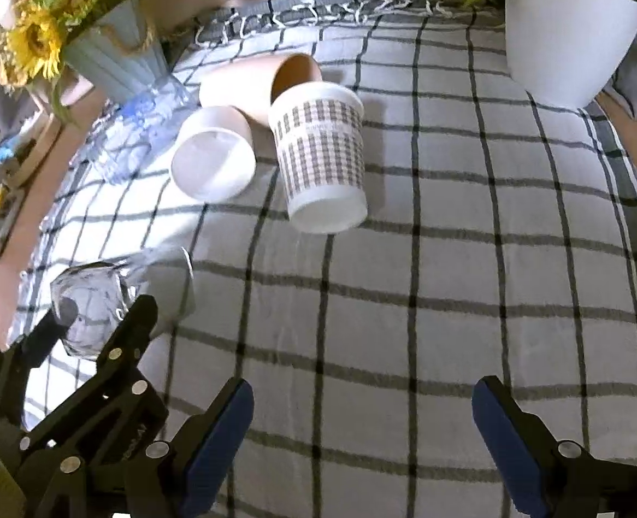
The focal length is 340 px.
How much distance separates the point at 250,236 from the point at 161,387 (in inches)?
5.21

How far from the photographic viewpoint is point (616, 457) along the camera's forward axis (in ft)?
0.404

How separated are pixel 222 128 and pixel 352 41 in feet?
0.790

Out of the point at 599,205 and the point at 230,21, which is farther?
the point at 230,21

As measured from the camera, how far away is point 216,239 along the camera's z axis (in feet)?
0.852

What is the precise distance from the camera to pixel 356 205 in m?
0.210

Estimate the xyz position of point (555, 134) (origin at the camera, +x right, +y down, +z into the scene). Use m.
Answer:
(0.212, -0.122, 0.238)

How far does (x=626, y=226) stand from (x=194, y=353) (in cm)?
35.2

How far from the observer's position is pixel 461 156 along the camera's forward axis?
0.246m

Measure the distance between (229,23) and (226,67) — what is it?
235 millimetres

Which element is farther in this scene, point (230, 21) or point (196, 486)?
point (230, 21)

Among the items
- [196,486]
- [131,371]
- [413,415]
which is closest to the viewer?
[196,486]

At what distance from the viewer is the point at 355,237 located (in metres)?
0.234

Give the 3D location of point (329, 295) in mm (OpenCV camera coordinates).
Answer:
(7, 24, 219)

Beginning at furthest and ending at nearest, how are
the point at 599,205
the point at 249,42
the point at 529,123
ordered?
the point at 249,42 > the point at 529,123 > the point at 599,205

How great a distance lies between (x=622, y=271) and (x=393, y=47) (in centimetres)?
33.3

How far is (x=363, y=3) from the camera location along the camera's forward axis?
359 mm

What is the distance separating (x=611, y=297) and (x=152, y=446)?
270 mm

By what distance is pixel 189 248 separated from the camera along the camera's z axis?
0.863ft

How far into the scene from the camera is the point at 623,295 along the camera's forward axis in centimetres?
16.7

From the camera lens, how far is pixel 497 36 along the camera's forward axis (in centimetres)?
31.3

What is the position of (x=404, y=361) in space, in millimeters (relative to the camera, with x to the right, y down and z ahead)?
(51, 61, 190)

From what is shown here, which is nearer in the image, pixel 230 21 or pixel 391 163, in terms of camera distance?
pixel 391 163
